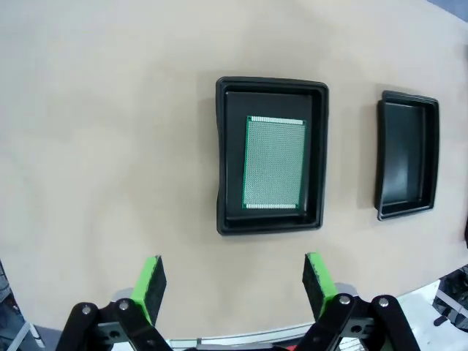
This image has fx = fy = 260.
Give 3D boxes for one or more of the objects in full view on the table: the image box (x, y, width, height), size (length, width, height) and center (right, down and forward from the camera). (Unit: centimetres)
- black plastic tray: [216, 77, 112, 158]; [19.0, 13.9, 3.1]; [4.7, -2.4, 32.5] cm
- black plastic tray: [374, 91, 65, 129]; [19.0, 14.3, 3.0]; [27.7, -3.4, 35.5] cm

